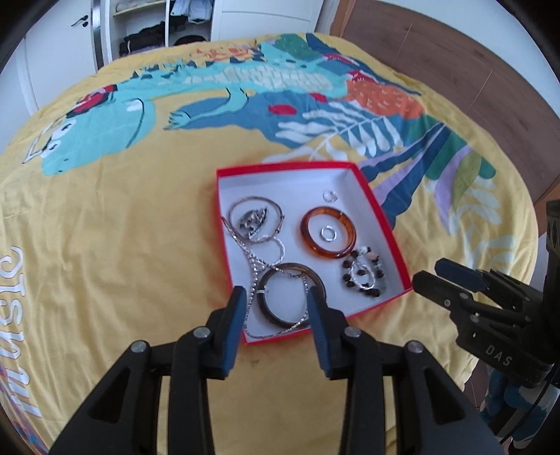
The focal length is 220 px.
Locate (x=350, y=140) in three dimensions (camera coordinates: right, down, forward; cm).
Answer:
(15.1, -19.6, 39.0)

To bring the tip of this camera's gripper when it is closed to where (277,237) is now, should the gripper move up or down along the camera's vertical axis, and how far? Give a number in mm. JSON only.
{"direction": "up", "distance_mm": 33}

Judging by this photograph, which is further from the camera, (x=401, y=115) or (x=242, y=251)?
(x=401, y=115)

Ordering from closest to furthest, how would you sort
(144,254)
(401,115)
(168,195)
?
(144,254), (168,195), (401,115)

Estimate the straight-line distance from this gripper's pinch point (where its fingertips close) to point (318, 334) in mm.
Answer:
49

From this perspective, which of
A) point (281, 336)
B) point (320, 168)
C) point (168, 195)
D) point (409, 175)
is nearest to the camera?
point (281, 336)

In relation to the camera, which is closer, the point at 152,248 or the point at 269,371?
the point at 269,371

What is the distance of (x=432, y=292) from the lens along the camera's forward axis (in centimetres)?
12.3

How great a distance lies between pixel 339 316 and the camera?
89 millimetres

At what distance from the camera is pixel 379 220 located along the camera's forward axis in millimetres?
271

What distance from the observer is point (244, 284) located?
22.7 cm

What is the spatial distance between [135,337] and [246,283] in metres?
0.140

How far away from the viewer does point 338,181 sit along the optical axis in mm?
323

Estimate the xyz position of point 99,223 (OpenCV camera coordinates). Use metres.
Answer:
(-0.244, -0.017, 0.221)

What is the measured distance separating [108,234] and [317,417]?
33.1 cm

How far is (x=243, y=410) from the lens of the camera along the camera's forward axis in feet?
0.524

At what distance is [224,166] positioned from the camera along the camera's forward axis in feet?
0.972

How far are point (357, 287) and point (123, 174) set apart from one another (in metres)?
0.375

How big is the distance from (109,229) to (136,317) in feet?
0.415

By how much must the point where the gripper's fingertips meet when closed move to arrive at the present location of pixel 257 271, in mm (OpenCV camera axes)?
(-22, 4, 107)

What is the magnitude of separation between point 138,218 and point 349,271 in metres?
0.279

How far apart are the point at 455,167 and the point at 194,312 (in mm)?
576

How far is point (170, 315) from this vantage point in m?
0.195

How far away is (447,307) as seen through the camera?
108 millimetres

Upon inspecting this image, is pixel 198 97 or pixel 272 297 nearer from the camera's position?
pixel 272 297

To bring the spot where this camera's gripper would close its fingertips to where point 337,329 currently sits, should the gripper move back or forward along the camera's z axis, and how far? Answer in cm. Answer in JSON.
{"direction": "back", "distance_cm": 5.0}

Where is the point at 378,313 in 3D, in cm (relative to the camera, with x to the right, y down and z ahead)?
(12.6, 9.6, 23.4)
